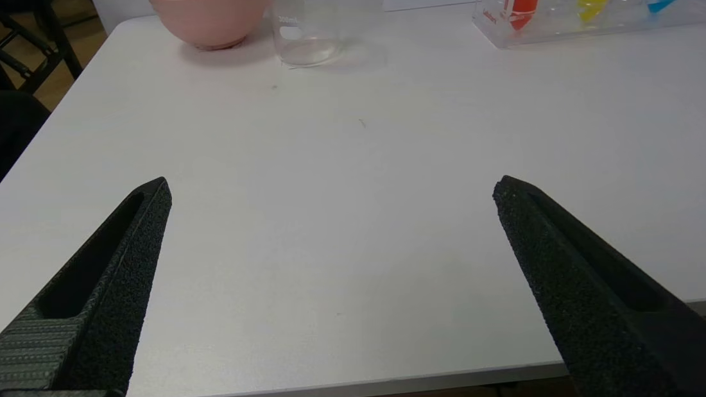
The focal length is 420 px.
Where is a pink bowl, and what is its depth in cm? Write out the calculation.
Position in the image: (208, 5)
Edges: (156, 11), (263, 11)
Size in pixels = 263 - 156 = 107 px
Actual size ≈ 12.3 cm
Depth = focal length · actual size / size in pixels = 420 · 12.3 / 107 = 48.3 cm
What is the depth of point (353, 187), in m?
0.311
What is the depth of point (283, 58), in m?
0.461
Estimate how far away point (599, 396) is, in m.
0.077
